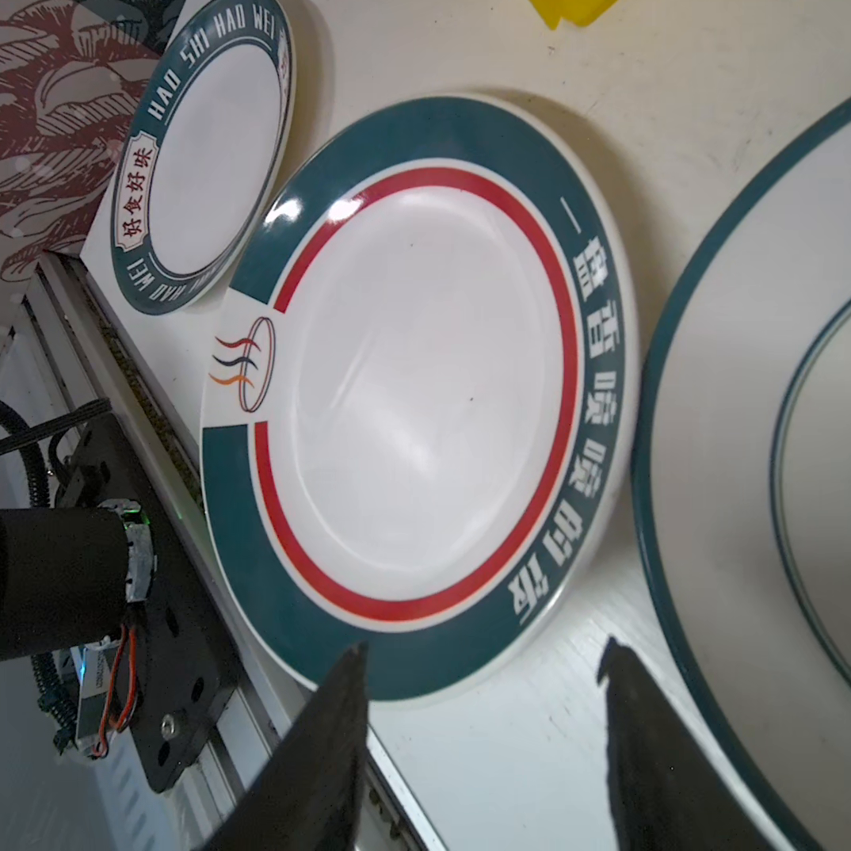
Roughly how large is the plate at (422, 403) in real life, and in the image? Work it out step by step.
Actual span ≈ 18.9 cm
Edges: (404, 698), (434, 96)
Apparent span = √((434 - 404)² + (698 - 96)²) = 603 px
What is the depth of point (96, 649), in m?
0.268
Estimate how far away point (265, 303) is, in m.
0.243
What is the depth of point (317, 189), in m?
0.232
